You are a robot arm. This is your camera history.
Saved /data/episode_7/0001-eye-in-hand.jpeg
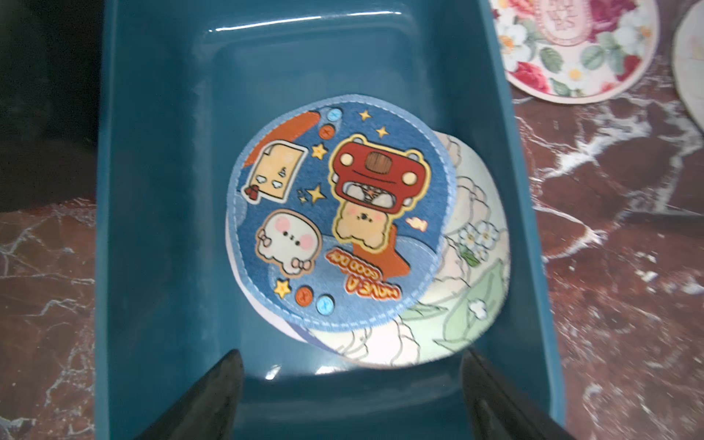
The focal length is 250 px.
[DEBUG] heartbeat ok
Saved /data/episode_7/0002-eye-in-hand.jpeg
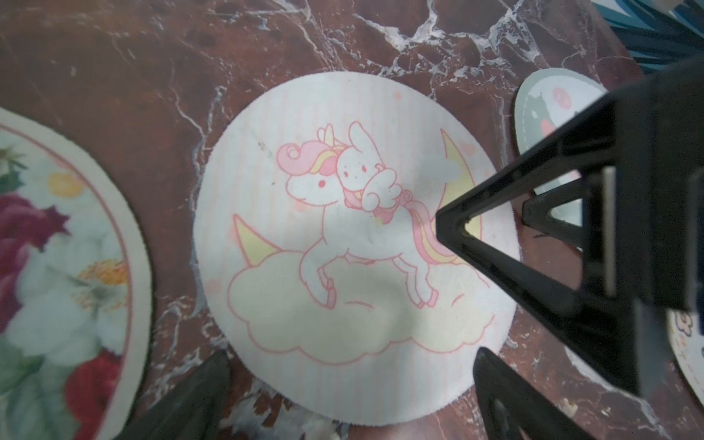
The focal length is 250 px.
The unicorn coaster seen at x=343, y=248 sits 12.5cm from the camera.
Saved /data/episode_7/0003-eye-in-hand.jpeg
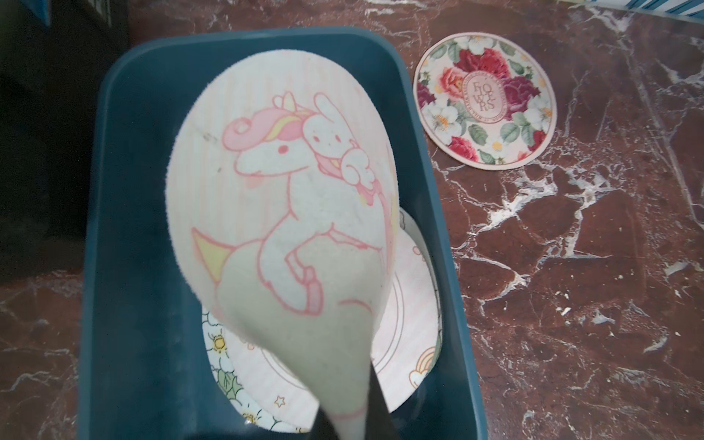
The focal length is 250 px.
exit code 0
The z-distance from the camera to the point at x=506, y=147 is 28.8cm.
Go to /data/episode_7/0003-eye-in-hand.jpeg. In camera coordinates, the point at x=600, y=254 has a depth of 27.2cm.
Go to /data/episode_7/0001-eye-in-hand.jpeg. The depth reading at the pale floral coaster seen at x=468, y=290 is 17.4cm.
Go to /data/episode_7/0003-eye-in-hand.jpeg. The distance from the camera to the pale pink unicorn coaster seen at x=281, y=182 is 7.6cm.
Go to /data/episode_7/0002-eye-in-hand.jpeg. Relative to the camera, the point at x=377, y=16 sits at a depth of 18.1cm.
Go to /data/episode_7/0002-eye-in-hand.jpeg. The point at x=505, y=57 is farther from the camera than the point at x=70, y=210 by 11.5cm.
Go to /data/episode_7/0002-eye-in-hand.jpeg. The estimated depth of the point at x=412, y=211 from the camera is 14.2cm.
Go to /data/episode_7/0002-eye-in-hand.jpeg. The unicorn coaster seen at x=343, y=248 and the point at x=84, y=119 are 12.8cm apart.
